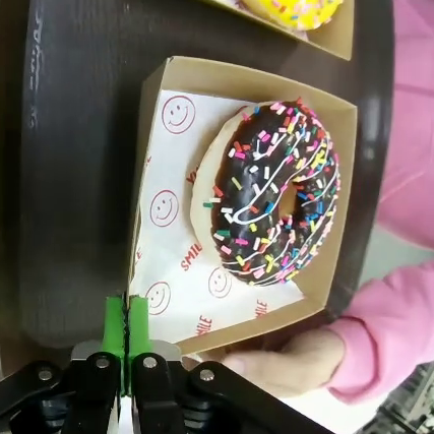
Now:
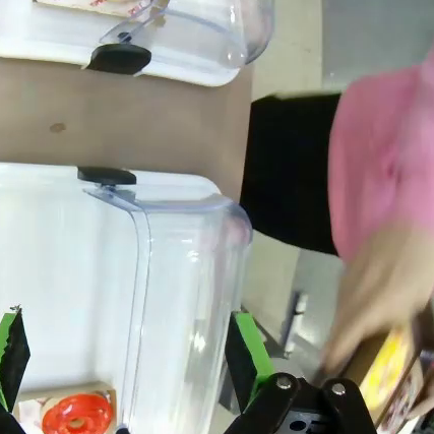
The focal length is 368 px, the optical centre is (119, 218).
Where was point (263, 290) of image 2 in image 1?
hidden
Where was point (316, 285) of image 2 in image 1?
hidden
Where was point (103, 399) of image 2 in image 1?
hidden
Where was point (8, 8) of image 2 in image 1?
out of view
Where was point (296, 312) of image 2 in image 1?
hidden
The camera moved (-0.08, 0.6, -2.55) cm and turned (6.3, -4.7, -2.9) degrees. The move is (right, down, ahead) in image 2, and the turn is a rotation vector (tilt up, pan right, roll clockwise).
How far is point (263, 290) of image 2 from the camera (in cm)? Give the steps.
Match in image 1: hidden, so can't triangulate
Depth: about 172.4 cm
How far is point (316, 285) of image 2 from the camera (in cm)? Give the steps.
Match in image 1: hidden, so can't triangulate
Depth: about 188.1 cm
